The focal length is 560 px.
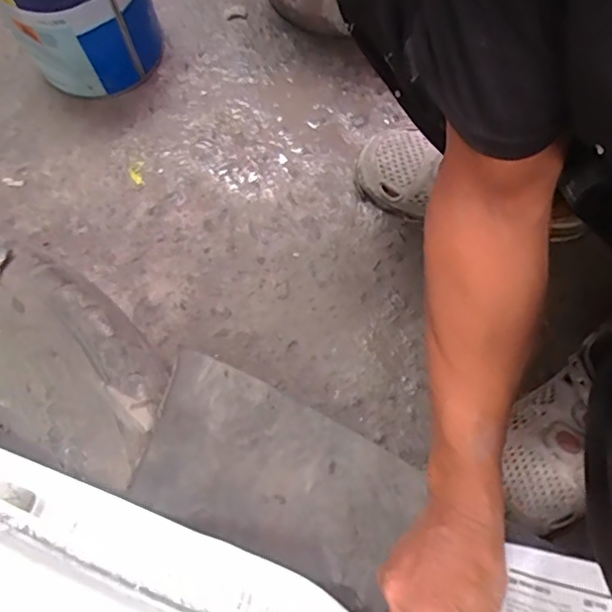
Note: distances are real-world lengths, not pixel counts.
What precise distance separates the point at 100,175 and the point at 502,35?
54.1 cm

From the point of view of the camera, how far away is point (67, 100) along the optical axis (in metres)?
0.69

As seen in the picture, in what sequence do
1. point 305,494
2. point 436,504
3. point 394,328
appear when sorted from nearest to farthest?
point 436,504
point 305,494
point 394,328

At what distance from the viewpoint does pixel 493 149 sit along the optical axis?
1.046ft

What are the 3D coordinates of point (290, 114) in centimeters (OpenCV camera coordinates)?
(-2.1, -24.5, 70.0)

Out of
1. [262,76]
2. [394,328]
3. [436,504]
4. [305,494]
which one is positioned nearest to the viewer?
[436,504]

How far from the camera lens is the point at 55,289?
461mm

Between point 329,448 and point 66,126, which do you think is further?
point 66,126

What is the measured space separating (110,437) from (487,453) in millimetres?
267

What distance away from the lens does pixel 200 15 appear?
2.351 feet

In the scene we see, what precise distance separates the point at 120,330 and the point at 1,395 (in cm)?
10.1

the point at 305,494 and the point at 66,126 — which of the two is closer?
the point at 305,494

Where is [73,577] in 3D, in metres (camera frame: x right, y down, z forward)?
(-0.147, 0.170, 0.367)

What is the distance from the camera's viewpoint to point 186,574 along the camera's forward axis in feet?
1.26

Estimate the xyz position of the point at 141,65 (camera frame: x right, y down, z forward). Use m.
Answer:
(-0.210, -0.305, 0.687)

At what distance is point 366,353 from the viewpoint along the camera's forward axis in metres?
0.62

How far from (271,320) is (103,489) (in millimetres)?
272

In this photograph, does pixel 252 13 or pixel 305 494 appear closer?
pixel 305 494

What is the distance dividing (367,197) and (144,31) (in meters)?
0.34

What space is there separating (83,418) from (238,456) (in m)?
0.12

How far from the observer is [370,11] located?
334 millimetres

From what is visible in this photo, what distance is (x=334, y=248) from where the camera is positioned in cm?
66.0

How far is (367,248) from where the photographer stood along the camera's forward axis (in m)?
0.66
